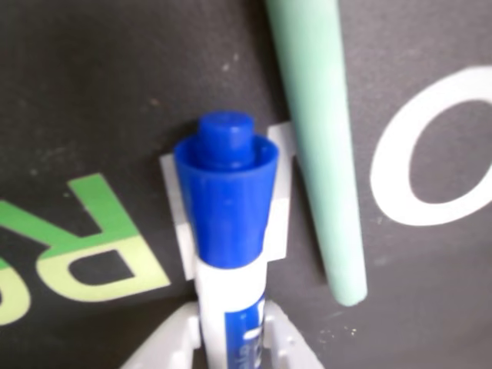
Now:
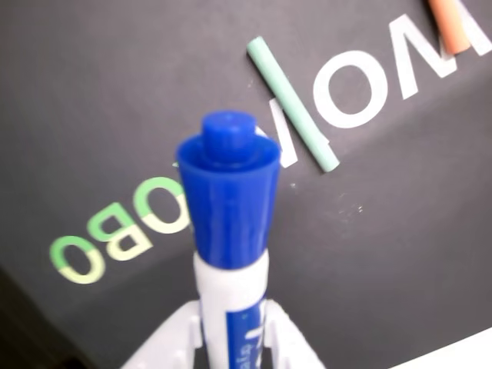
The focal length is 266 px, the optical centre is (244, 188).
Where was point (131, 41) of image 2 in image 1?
out of view
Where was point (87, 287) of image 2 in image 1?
out of view
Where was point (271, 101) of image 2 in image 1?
[272, 131]
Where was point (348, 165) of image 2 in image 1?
[371, 279]
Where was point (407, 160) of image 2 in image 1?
[459, 285]
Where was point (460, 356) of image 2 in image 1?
out of view
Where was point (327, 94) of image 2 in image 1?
[409, 152]
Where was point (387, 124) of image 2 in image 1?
[471, 234]
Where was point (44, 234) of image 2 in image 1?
out of view
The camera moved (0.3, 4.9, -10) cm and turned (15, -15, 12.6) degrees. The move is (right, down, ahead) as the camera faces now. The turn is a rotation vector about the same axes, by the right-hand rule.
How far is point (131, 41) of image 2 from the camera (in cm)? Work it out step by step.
Same point in image 1: out of view, so can't triangulate
Estimated depth ≈ 14.7 cm
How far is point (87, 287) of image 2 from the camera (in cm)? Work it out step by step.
Same point in image 1: out of view, so can't triangulate
Estimated depth ≈ 20.5 cm
